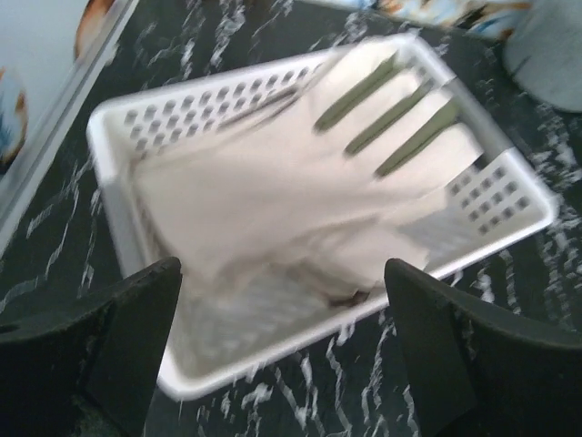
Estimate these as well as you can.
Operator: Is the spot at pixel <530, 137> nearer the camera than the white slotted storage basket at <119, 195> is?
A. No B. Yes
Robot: A
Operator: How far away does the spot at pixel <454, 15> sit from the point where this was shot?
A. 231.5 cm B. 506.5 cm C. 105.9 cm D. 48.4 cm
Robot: D
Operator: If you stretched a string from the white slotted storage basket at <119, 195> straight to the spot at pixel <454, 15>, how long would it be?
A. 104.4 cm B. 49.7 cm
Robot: B
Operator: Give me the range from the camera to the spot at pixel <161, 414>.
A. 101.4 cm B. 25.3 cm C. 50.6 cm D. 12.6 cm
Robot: B
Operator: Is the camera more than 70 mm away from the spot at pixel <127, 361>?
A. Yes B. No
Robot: A
